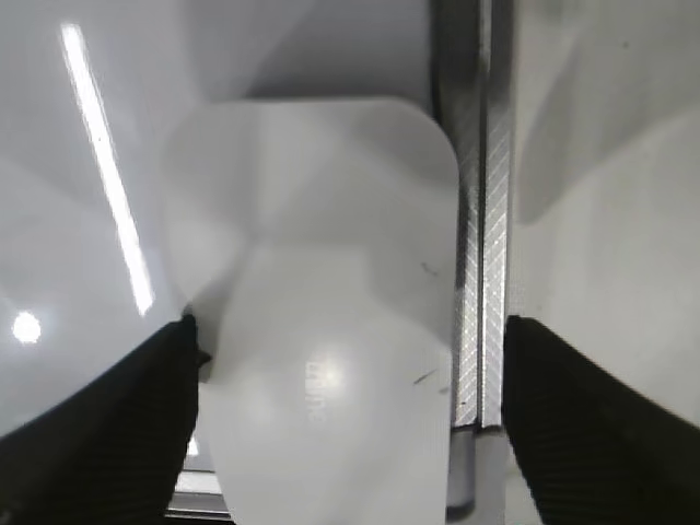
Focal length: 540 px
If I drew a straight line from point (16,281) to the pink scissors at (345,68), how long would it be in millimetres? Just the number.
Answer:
not found
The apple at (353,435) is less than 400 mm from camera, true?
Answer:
not visible
